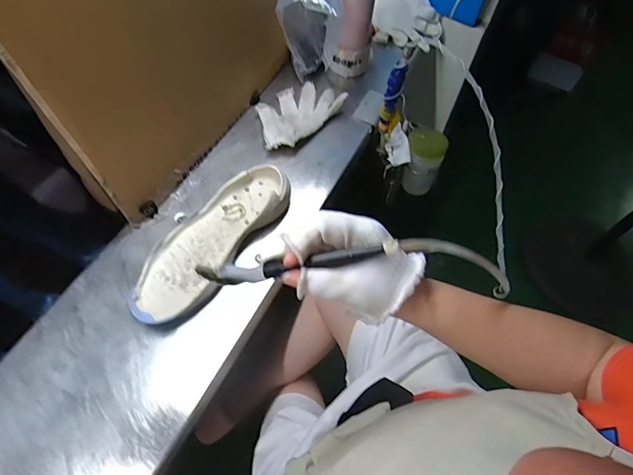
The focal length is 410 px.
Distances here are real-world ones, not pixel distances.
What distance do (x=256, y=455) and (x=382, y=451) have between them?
385 millimetres

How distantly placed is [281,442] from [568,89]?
246.2 centimetres

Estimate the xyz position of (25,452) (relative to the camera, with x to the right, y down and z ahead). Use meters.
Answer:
(-0.324, 0.241, 0.498)

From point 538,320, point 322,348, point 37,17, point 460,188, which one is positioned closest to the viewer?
point 538,320

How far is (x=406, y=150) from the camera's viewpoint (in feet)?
2.640

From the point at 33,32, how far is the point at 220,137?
348 millimetres

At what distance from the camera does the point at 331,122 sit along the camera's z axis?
79.2 centimetres

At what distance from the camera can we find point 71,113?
1.523 feet

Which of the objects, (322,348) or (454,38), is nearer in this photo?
(322,348)

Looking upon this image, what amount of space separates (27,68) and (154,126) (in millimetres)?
194

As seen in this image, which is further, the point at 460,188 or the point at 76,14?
the point at 460,188

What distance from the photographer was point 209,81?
0.677 meters

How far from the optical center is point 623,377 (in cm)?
28.3

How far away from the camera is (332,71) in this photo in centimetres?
84.9

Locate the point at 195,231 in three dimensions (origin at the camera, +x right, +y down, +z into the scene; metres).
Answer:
(-0.175, -0.008, 0.629)

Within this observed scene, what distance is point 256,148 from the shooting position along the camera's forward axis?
724 mm

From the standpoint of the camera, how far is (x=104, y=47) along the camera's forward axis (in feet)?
1.559

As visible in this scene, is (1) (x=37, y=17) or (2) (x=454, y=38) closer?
(1) (x=37, y=17)

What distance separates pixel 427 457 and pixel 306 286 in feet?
0.476

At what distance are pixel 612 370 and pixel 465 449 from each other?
0.478 ft

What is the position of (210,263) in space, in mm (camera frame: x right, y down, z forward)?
(-147, 37, 599)

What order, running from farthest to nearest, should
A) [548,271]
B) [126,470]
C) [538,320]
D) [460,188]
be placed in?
[548,271]
[460,188]
[126,470]
[538,320]

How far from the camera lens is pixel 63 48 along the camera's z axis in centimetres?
42.9
